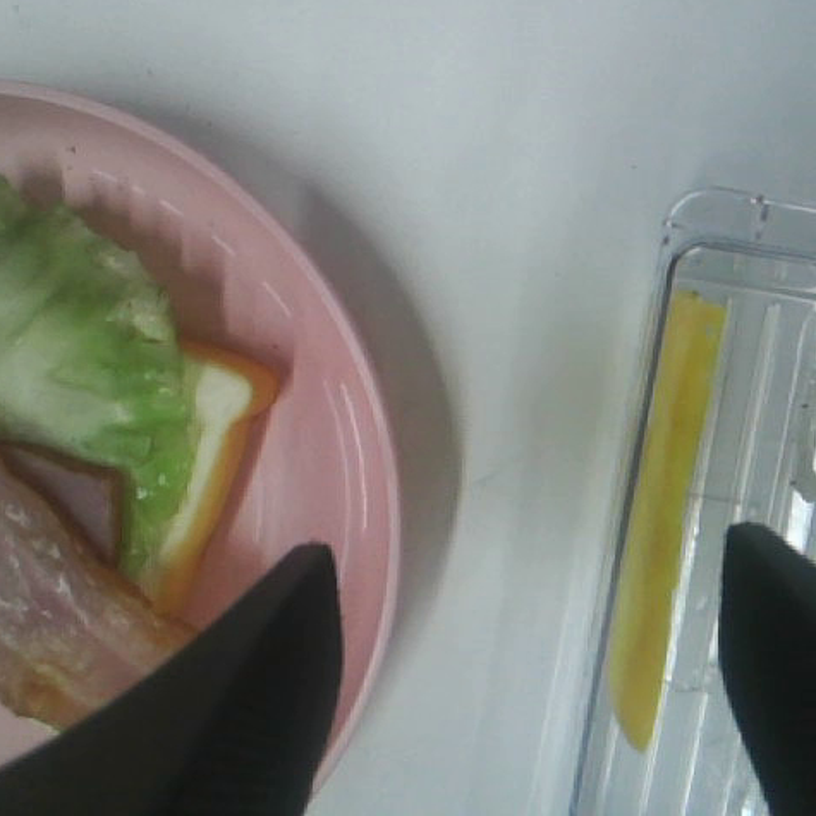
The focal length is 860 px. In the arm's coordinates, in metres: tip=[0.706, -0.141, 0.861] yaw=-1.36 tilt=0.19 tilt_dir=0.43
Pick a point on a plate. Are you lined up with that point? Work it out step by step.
Plate: at (248, 292)
Spot straight below the gripper: (521, 410)
Gap right in the image: about -0.073 m
Gap up in the image: about 0.032 m
Image right, in the arm's axes = (cos(yaw), sin(yaw)) = (cos(-1.36), sin(-1.36)) = (0.209, -0.978)
Image up, in the arm's axes = (-sin(yaw), cos(yaw)) = (0.978, 0.209)
Move = gap right * image right + gap up * image up = -0.073 * (0.209, -0.978) + 0.032 * (0.978, 0.209) = (0.016, 0.078) m
New position = tip + move = (0.706, -0.141) + (0.016, 0.078) = (0.722, -0.063) m
Distance to move = sqrt(0.016^2 + 0.078^2) = 0.080 m
Lined up (within 0.02 m)? 0.080 >= 0.02, so no
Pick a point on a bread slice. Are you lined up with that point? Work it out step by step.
Bread slice: at (232, 385)
Spot straight below the gripper: (521, 410)
Gap right in the image: about -0.072 m
Gap up in the image: about 0.010 m
Image right, in the arm's axes = (cos(yaw), sin(yaw)) = (cos(-1.36), sin(-1.36)) = (0.209, -0.978)
Image up, in the arm's axes = (-sin(yaw), cos(yaw)) = (0.978, 0.209)
Move = gap right * image right + gap up * image up = -0.072 * (0.209, -0.978) + 0.010 * (0.978, 0.209) = (-0.005, 0.073) m
New position = tip + move = (0.706, -0.141) + (-0.005, 0.073) = (0.701, -0.068) m
Distance to move = sqrt((-0.005)^2 + 0.073^2) = 0.073 m
Lined up (within 0.02 m)? 0.073 >= 0.02, so no
